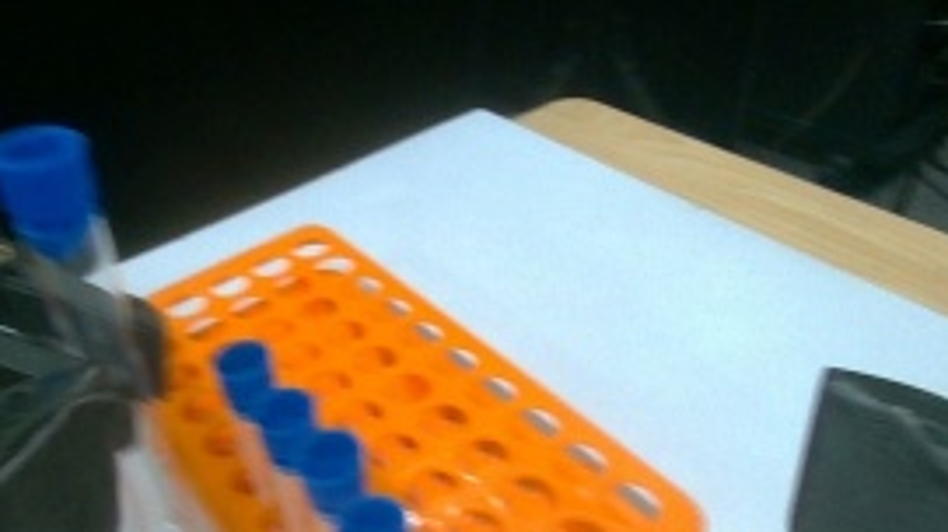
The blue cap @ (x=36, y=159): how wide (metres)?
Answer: ~0.017 m.
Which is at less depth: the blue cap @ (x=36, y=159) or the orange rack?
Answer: The blue cap.
